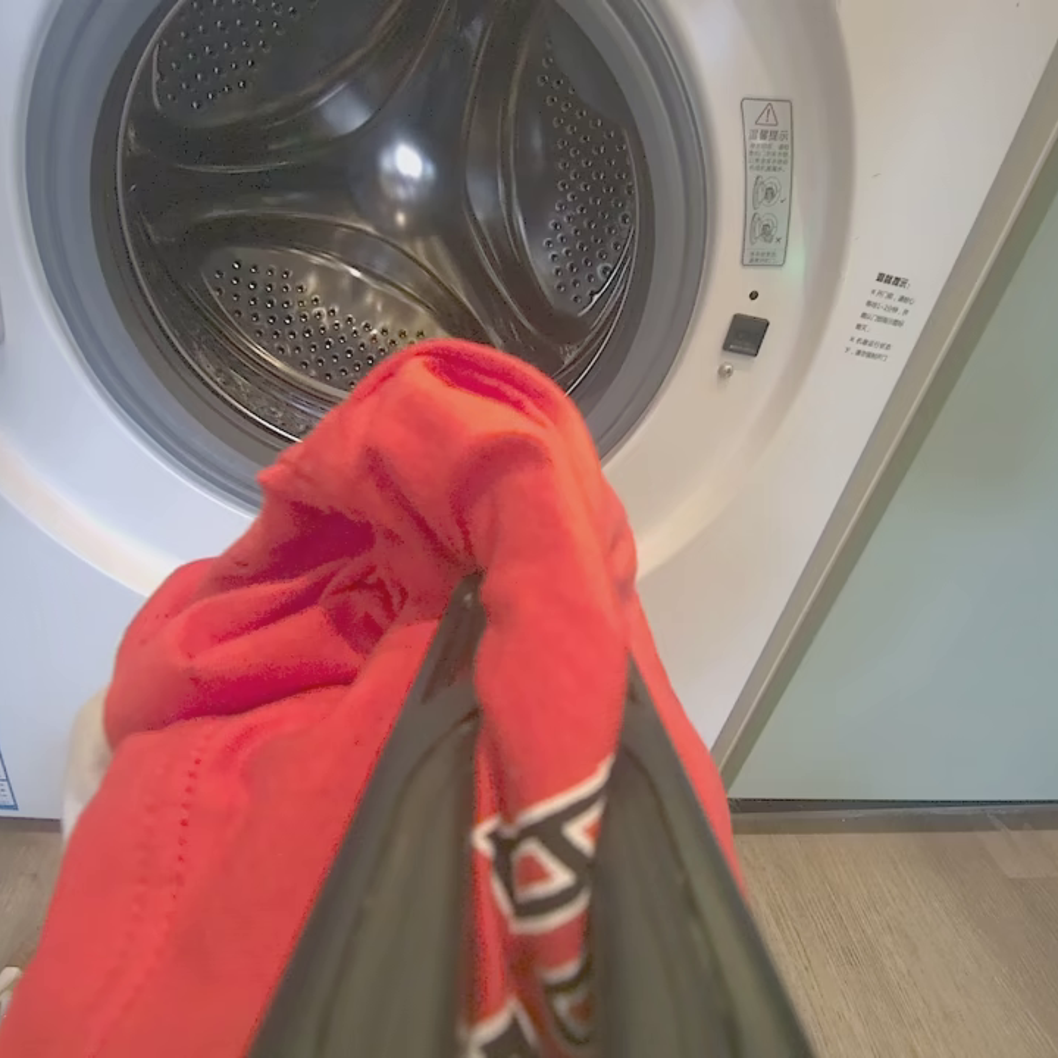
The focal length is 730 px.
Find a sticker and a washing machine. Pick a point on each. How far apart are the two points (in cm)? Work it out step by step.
Sticker: pixel (766, 112), depth ≈ 34.8 cm
Washing machine: pixel (100, 218), depth ≈ 33.9 cm
Offset in the image plane ≈ 32.4 cm
Depth offset = 34.8 - 33.9 = 0.9 cm
Distance = √(offset in the image plane² + depth offset²) = √(32.4² + 0.9²) = 32.4 cm
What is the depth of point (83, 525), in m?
0.421
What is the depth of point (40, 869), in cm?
54.0
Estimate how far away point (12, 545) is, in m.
0.412
